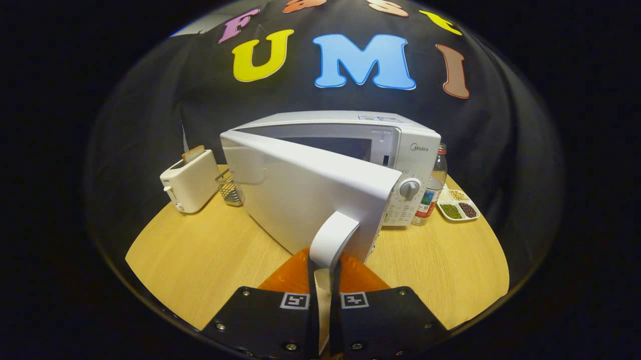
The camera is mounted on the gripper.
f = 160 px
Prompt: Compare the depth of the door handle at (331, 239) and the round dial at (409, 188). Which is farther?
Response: the round dial

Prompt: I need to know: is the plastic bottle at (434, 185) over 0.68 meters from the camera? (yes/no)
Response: no

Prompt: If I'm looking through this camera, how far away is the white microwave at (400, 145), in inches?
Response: 8.5 inches

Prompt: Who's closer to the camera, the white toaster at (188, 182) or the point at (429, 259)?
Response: the point at (429, 259)

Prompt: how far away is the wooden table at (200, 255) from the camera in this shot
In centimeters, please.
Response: 27.2 centimeters

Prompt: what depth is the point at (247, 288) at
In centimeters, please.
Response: 6.9 centimeters

